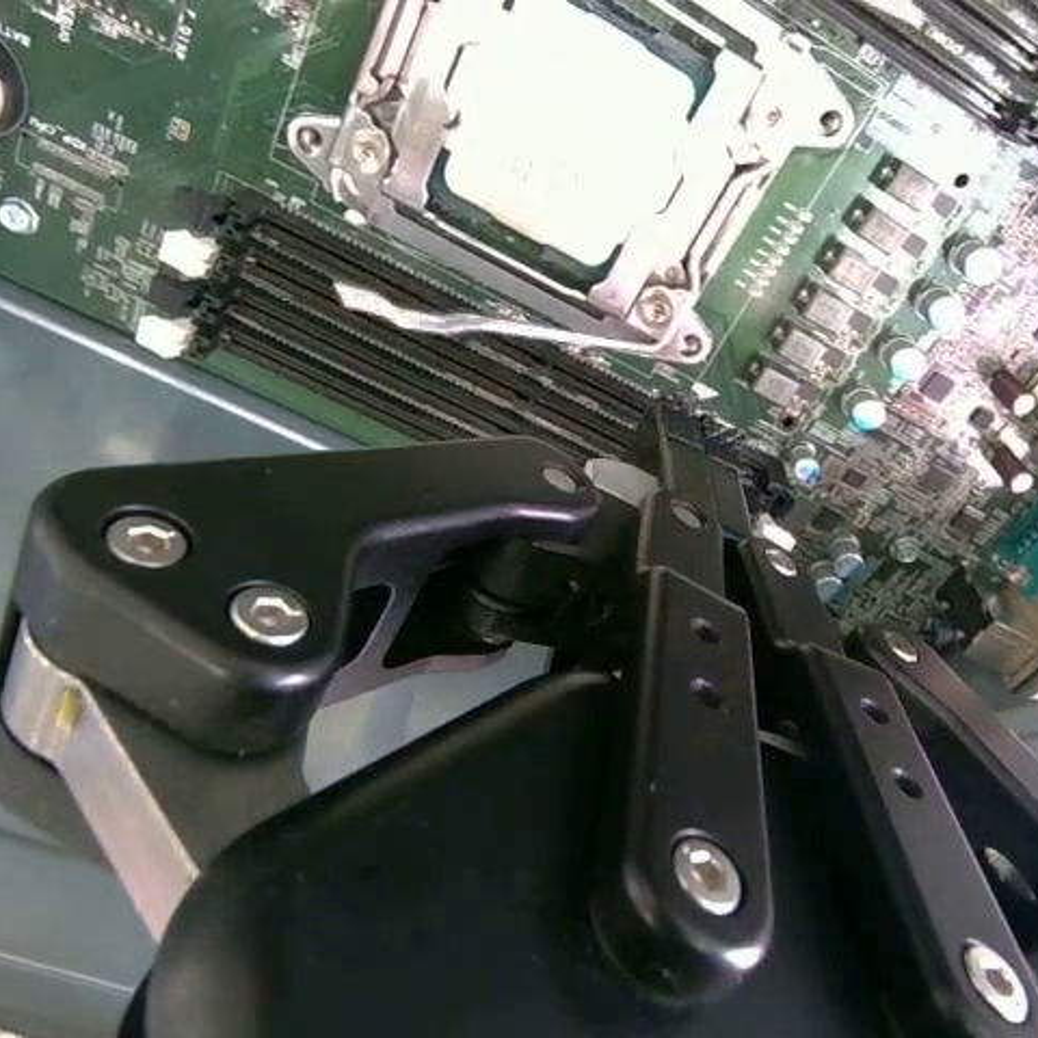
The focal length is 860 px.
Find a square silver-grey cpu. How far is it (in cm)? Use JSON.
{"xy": [559, 126], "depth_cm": 17.1}
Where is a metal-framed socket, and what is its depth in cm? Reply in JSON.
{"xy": [386, 161], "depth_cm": 17.7}
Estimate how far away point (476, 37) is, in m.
0.164
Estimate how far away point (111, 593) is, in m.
0.067
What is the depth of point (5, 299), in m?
0.193
